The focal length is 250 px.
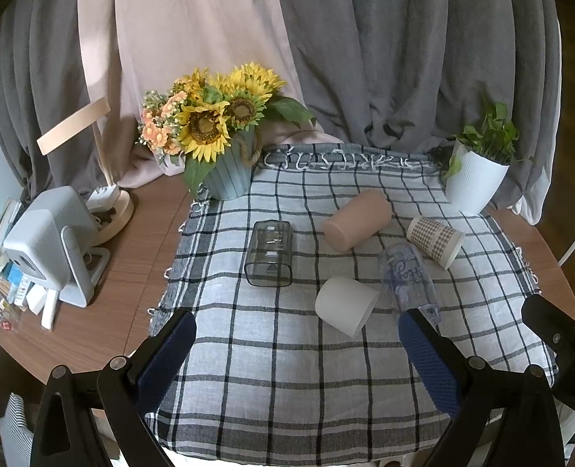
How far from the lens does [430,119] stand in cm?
47.0

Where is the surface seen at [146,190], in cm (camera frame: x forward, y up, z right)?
(59.6, 11.9, -38.6)

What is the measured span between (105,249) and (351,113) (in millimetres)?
632

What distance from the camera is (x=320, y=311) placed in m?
0.299

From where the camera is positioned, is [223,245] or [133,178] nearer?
[223,245]

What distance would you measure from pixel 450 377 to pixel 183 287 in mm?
383

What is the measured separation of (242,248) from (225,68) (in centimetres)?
39.8

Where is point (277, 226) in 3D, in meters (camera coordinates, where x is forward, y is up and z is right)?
(0.389, 0.011, -0.016)

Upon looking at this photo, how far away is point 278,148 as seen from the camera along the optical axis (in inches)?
23.35

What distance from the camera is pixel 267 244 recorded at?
363 mm

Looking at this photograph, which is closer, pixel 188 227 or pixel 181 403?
pixel 181 403

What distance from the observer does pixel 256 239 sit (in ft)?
1.210

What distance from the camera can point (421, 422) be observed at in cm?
20.5

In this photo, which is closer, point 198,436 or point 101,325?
point 198,436

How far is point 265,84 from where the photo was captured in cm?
39.2

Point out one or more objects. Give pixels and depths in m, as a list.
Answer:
- white cup [346, 305]: 0.278 m

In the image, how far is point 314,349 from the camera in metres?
0.297

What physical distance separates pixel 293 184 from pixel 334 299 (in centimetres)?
33.3
